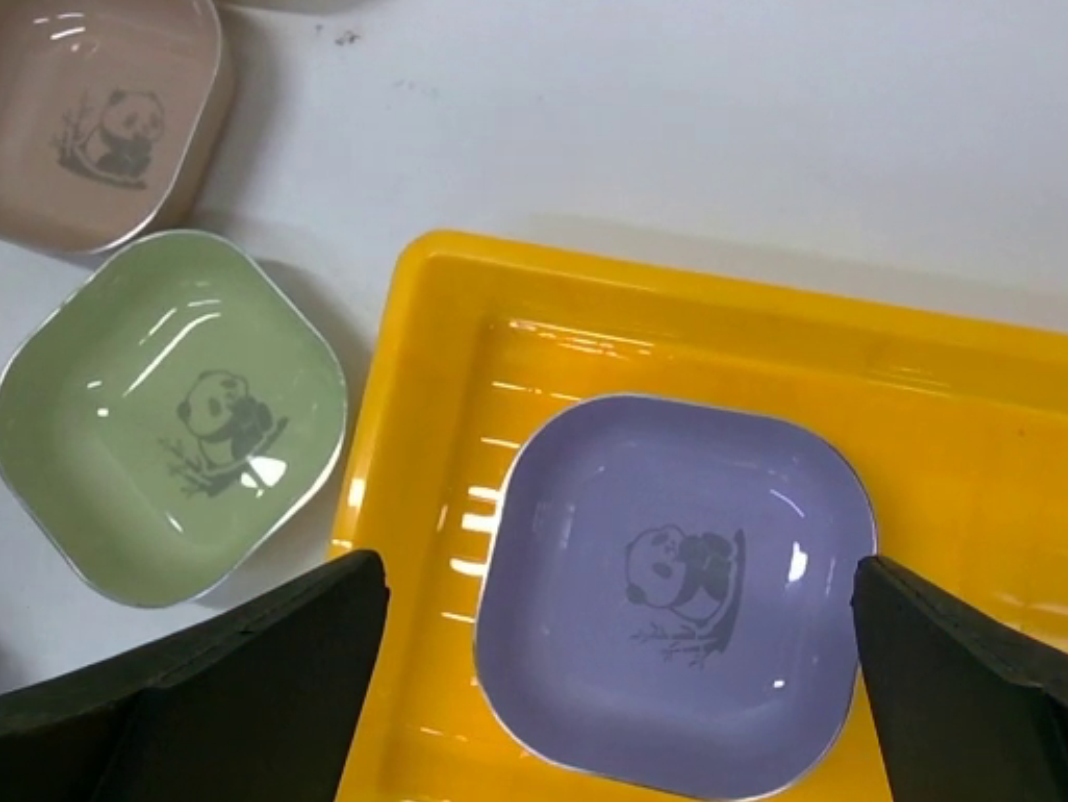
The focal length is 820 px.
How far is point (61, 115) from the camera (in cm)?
40.1
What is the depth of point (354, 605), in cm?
13.5
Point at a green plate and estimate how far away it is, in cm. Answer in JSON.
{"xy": [167, 419], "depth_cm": 37.8}
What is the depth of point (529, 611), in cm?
32.8
